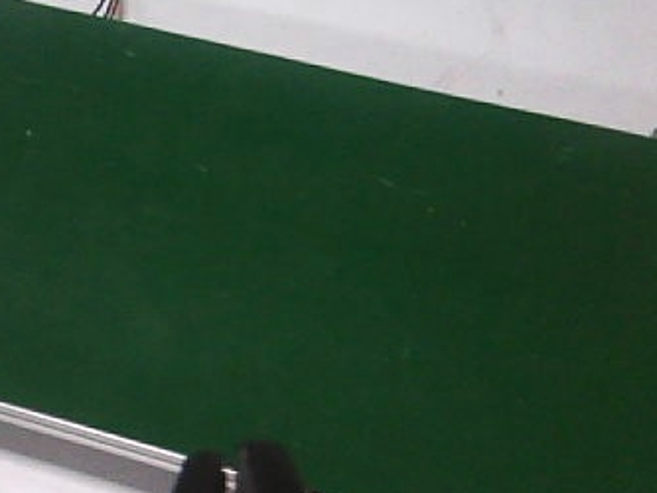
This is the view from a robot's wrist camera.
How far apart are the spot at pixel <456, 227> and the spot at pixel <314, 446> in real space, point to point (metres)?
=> Close to 0.084 m.
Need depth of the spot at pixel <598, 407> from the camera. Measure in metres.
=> I'd estimate 0.287 m.
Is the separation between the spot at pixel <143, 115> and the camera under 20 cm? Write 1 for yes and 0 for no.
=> 0
